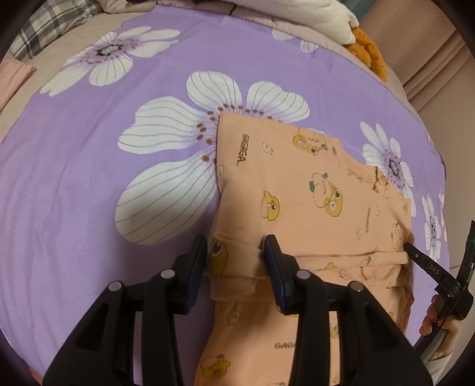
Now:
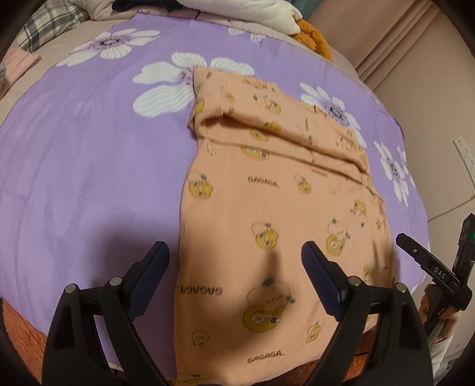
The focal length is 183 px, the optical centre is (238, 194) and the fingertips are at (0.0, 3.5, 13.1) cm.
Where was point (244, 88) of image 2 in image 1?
[298, 158]
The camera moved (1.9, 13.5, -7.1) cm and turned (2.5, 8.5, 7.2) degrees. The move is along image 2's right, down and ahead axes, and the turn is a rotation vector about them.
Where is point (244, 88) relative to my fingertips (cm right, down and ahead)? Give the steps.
In image 1: (298, 158)
Lens distortion: too large to triangulate
Depth ≈ 25.9 cm
Right of the camera ≈ 1.1 cm
Down from the camera ≈ -17.1 cm
Offset = (right, down, depth) − fingertips = (1.1, -17.1, 25.9) − (0.0, 3.5, 13.1) = (1.1, -20.6, 12.8) cm
Between the fingers? no
